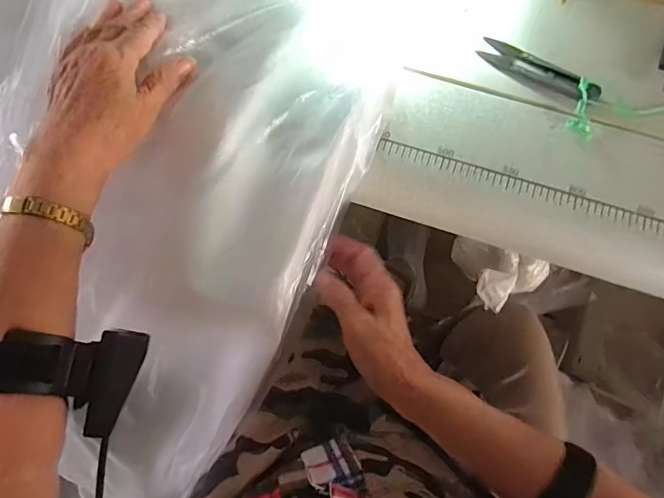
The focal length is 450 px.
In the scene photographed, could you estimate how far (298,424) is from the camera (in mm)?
424

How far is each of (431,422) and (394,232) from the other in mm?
588

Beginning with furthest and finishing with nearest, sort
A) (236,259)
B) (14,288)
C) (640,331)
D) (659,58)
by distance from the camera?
(640,331) > (659,58) > (236,259) > (14,288)

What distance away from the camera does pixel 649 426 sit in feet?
2.381

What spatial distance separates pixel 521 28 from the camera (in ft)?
1.224

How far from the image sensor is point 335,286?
353mm

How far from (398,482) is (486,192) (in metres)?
0.234

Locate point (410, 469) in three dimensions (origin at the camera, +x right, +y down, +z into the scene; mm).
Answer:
(66, 186, 370)

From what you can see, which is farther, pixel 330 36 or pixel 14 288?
pixel 330 36

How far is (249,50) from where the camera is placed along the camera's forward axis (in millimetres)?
355

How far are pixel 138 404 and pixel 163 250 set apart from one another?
4.53 inches

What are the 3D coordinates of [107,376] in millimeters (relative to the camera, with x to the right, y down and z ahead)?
(-147, 84, 294)

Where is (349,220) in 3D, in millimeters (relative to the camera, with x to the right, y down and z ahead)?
(41, -63, 1033)

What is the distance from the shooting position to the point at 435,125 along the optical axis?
0.348m

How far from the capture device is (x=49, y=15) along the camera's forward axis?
1.119ft

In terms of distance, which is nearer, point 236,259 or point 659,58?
point 236,259

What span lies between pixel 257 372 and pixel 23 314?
15.1cm

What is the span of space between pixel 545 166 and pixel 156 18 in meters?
0.323

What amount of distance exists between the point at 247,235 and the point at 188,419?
14.4 cm

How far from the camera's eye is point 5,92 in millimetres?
339

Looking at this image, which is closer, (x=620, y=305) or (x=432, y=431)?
(x=432, y=431)

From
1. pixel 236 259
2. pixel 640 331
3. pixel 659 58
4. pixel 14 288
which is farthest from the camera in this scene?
pixel 640 331

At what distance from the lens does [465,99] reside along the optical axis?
0.353 meters
